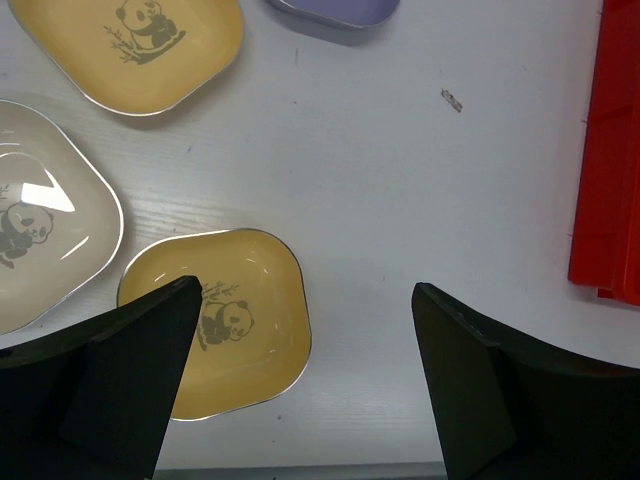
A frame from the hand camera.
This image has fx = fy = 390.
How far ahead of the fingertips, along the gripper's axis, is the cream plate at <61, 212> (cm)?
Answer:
12.6
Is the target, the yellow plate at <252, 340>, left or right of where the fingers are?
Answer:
left
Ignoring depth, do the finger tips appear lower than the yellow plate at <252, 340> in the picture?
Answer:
No.
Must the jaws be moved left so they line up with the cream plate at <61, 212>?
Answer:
Yes.
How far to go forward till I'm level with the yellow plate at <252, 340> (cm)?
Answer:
7.2
